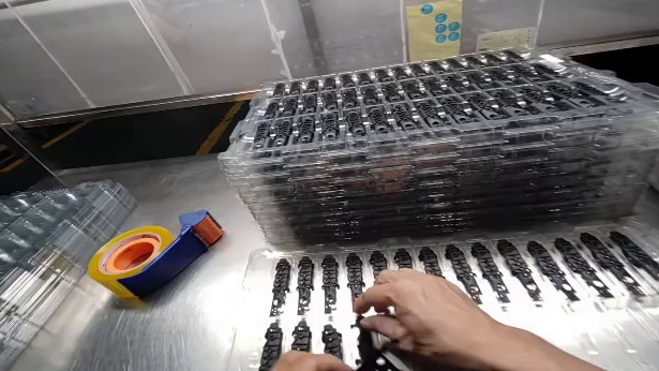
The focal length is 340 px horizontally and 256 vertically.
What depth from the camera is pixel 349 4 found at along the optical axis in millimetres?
496

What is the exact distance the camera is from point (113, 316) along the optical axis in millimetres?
465

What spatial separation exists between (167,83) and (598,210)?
75.8 cm

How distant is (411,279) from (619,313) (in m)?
0.215

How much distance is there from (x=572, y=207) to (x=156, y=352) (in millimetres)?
549

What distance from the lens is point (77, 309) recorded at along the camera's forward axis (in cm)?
52.4

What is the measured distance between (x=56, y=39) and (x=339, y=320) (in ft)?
2.503

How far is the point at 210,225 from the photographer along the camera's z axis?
0.512 meters

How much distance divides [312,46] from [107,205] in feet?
1.693

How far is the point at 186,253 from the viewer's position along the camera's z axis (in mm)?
492

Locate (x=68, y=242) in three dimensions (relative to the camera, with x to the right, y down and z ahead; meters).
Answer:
(-0.387, 0.107, 0.509)

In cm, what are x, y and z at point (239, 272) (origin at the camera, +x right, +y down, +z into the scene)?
(-12.1, 14.7, 47.7)

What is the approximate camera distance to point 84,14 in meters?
0.506

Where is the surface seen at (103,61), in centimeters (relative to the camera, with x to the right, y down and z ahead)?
(-43.8, -31.8, 58.7)

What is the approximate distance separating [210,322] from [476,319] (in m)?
0.292

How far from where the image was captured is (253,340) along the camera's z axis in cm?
40.0

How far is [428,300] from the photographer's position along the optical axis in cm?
30.6

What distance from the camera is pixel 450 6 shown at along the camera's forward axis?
0.494 meters
